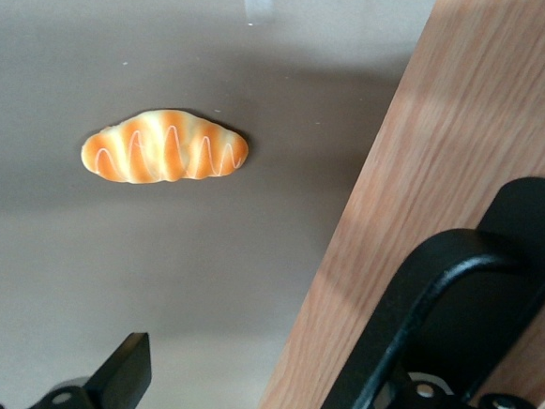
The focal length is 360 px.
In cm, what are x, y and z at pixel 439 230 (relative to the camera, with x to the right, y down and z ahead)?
(6.1, 0.9, 13.1)

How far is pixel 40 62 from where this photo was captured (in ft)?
0.925

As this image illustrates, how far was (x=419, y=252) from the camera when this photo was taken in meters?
0.105

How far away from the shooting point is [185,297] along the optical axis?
41.7 centimetres

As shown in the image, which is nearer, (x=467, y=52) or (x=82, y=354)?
(x=467, y=52)

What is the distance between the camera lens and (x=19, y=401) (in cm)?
43.3

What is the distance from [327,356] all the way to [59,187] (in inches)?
10.98

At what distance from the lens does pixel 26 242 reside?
345mm

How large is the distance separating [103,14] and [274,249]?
0.272m

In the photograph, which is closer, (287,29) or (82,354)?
(287,29)

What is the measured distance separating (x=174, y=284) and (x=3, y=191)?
0.182 meters

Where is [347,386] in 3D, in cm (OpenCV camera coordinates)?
(2.5, 6.0, 11.9)

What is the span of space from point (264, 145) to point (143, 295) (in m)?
0.211

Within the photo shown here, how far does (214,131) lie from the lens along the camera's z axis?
0.314 metres

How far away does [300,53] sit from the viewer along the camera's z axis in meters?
0.322

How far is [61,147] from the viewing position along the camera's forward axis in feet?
1.028

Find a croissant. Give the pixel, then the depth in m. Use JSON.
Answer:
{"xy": [165, 148], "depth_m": 0.296}

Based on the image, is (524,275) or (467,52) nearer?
(524,275)
